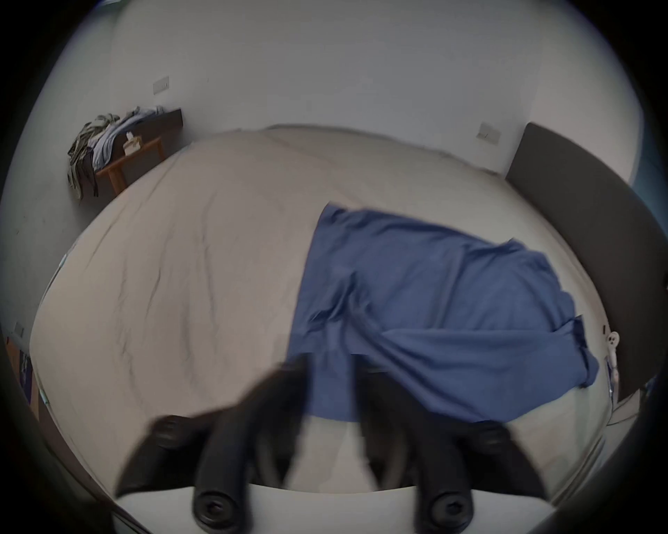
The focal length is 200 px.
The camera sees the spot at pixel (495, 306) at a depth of 242 mm.
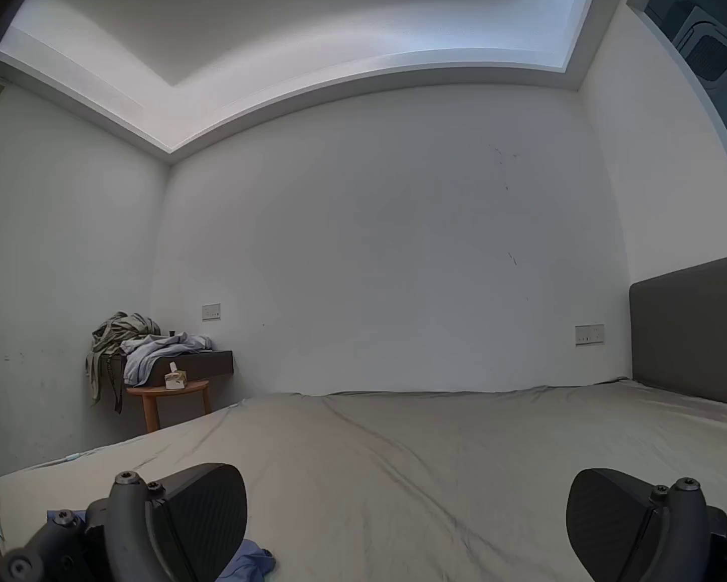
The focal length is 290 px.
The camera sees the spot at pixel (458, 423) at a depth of 820 mm.
